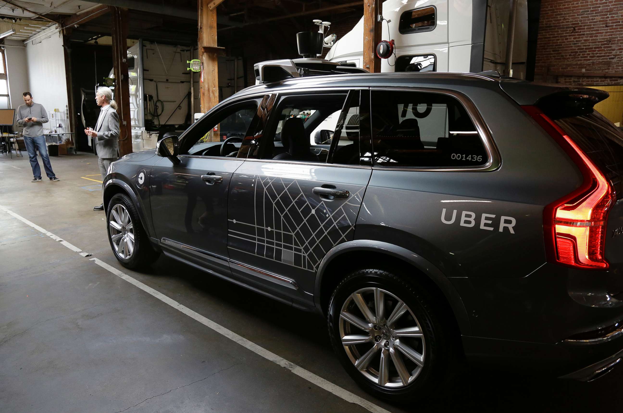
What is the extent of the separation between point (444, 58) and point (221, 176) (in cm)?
445

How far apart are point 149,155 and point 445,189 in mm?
2825

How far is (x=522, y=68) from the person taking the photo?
7465 millimetres

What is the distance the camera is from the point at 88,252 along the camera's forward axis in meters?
4.95

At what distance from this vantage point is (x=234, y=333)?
10.1 feet

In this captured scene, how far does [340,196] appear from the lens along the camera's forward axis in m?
2.33

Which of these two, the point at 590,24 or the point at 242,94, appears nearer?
the point at 242,94

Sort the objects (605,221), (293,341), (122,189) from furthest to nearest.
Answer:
(122,189) → (293,341) → (605,221)

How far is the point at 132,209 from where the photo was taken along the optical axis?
399cm

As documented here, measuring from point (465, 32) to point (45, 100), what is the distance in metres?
20.2

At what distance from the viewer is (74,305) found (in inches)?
140

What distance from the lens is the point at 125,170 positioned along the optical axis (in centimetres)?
405

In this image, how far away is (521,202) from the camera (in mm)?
1756

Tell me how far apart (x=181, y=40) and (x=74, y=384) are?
17.8 meters

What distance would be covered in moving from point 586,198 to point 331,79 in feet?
4.99

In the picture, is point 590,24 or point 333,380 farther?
point 590,24

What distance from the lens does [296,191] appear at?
8.37 ft

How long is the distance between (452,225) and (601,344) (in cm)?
72

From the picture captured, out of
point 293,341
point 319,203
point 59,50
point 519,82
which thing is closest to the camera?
point 519,82

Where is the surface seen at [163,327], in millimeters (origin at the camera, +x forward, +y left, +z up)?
(3174, 1069, -871)

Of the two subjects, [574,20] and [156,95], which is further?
[156,95]

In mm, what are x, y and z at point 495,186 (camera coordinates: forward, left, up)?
(1842, -768, 83)

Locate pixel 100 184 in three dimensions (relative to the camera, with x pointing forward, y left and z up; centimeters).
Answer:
(987, 474, 49)
